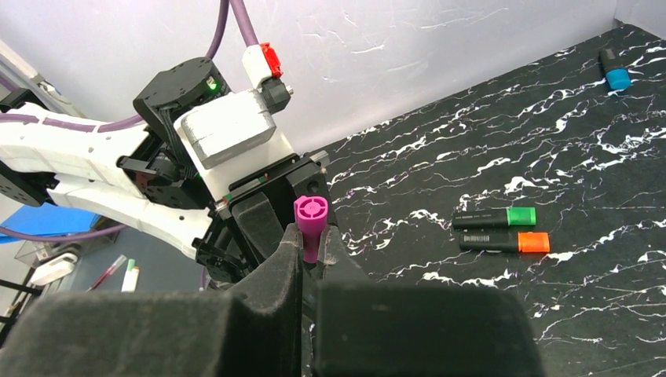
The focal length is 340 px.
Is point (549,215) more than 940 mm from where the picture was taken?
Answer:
No.
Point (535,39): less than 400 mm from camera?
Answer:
No.
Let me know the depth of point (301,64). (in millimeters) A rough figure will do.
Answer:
Around 626 mm.
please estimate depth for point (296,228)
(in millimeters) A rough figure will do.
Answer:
Around 133 mm.
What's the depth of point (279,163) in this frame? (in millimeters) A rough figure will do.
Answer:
Around 219 mm.
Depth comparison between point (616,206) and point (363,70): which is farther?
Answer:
Point (363,70).
